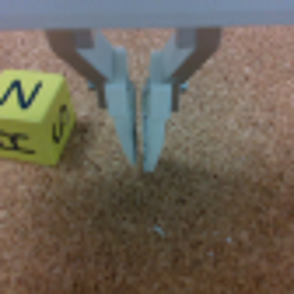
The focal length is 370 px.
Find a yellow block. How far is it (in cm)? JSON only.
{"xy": [29, 113], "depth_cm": 17.4}
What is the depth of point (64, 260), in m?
0.163
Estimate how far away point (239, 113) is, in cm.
21.9
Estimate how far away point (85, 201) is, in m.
0.182
